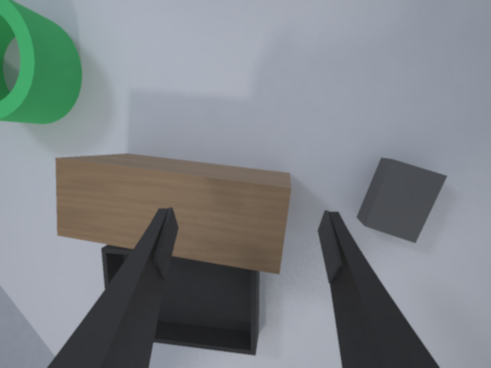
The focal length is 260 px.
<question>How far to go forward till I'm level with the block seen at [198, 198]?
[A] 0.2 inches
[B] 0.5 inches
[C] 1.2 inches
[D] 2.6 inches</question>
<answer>[C]</answer>
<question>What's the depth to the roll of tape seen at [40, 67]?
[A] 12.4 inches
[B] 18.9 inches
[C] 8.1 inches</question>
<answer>[C]</answer>
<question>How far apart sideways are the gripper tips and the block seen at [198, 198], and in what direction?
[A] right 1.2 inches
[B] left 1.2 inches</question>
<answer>[B]</answer>
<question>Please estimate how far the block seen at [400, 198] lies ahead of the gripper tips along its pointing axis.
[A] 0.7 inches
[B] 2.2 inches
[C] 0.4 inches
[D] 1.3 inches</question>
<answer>[B]</answer>
